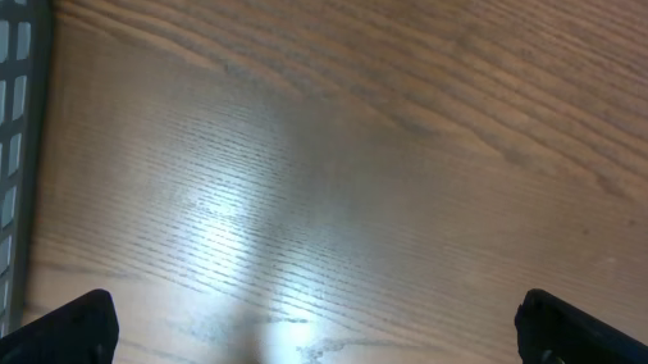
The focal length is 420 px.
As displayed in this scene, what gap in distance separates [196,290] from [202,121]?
0.474 feet

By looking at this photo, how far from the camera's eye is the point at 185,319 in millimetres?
359

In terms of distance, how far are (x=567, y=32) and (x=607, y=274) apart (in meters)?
0.211

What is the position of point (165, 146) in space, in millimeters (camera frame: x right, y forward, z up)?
(-119, 309, 26)

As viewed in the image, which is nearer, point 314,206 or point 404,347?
point 314,206

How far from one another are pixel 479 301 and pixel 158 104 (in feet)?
1.017

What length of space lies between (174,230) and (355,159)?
0.506ft

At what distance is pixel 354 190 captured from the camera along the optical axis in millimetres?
328

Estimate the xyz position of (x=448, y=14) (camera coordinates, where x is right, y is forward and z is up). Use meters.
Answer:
(0.087, 0.289, 0.117)

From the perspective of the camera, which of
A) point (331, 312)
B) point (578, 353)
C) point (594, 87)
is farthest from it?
point (331, 312)

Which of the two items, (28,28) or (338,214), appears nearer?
(28,28)

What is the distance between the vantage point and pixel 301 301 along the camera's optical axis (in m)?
0.358

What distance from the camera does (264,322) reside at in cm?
36.3

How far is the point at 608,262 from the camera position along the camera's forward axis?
14.21 inches

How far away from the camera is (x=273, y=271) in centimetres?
34.7

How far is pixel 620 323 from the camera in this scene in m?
0.383

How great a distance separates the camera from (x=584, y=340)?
74mm

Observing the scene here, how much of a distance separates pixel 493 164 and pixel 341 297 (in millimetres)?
166

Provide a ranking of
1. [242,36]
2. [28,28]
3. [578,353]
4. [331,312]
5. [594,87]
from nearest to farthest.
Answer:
[578,353] → [28,28] → [242,36] → [594,87] → [331,312]

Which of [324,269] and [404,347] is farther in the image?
[404,347]

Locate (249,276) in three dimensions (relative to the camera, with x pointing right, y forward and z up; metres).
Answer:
(-0.063, 0.348, -0.078)

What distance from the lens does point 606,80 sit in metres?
0.310

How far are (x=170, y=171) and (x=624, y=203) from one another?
1.196 feet
